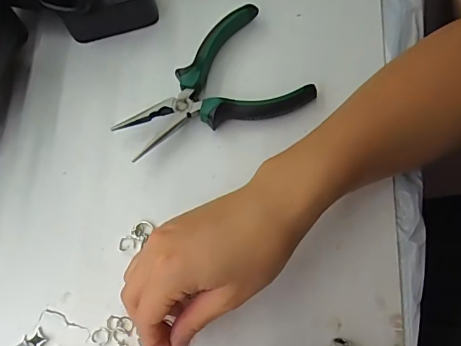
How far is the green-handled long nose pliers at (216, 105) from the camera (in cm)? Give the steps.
Edges: (113, 126), (246, 26)
True span parallel to the image plane: about 13.5 cm
Span in the image = sqrt((246 - 113)^2 + (126 - 26)^2) = 166 px
Focal length: about 420 px
Distance = focal length * true span / span in the image = 420 * 13.5 / 166 = 34.2 cm
